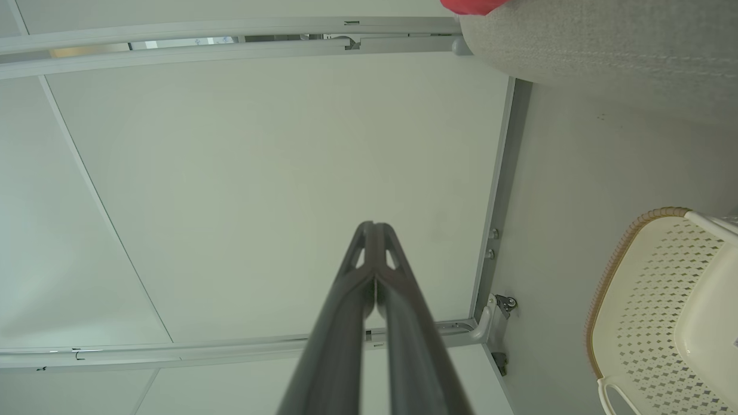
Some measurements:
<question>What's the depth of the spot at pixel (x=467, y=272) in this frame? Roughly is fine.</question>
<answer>That's 1053 millimeters.</answer>
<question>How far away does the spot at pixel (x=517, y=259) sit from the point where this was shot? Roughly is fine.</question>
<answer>About 922 millimeters.</answer>
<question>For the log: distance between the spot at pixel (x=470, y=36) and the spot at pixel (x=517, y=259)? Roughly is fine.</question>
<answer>Looks like 733 millimeters.</answer>
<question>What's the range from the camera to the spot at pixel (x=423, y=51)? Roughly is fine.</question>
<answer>I'd say 723 millimeters.</answer>
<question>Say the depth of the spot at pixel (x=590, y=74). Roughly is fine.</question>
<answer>Estimated at 228 millimeters.</answer>
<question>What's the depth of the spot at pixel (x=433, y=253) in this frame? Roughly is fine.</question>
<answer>I'd say 1003 millimeters.</answer>
